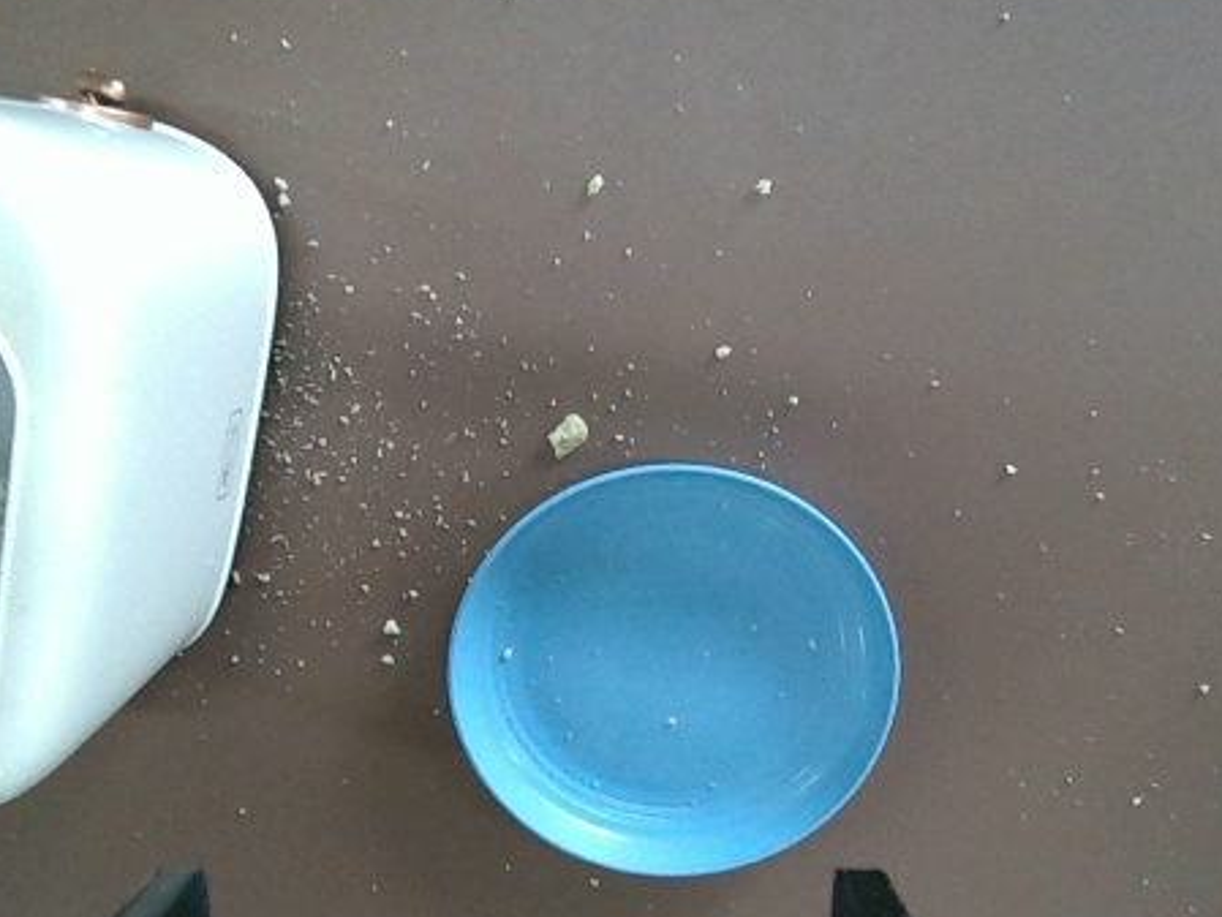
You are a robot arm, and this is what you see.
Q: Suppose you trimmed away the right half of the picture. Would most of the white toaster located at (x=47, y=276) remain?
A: yes
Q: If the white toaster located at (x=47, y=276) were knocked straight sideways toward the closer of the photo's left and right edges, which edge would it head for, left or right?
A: left
